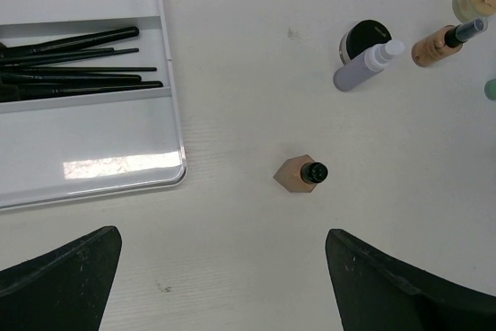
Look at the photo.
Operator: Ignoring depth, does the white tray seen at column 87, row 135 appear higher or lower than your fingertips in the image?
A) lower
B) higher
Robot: B) higher
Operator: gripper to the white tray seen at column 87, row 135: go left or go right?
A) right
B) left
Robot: B) left
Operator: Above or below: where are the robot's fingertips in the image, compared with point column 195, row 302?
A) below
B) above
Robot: B) above
